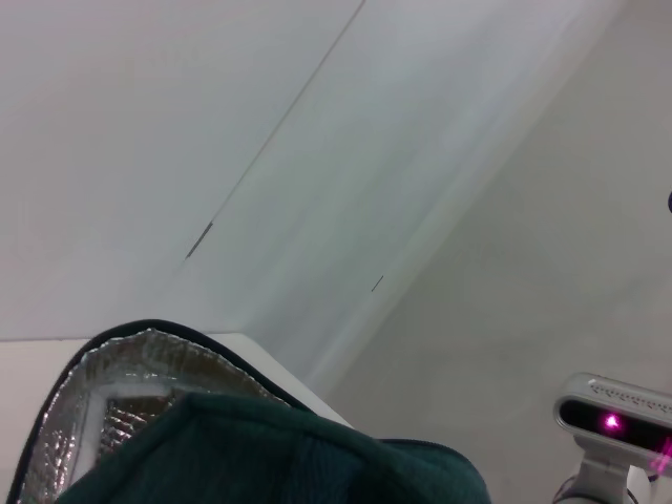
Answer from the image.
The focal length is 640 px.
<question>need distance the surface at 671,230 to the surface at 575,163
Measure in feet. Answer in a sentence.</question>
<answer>The distance of the surface at 671,230 from the surface at 575,163 is about 0.9 feet.</answer>
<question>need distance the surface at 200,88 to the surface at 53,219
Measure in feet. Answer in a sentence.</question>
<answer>The distance of the surface at 200,88 from the surface at 53,219 is about 0.5 feet.</answer>
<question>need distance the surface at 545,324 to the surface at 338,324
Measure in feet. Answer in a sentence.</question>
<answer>The distance of the surface at 545,324 from the surface at 338,324 is about 1.9 feet.</answer>
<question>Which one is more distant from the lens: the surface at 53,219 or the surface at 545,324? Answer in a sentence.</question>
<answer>Ranking the surface at 53,219 and the surface at 545,324 by depth, the farther comes out as the surface at 545,324.</answer>
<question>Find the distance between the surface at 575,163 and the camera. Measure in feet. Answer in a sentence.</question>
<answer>The surface at 575,163 lies at roughly 5.2 feet from the camera.</answer>
